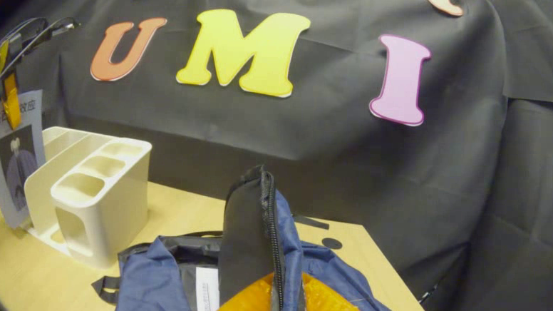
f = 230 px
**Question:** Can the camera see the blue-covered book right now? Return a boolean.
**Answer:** false

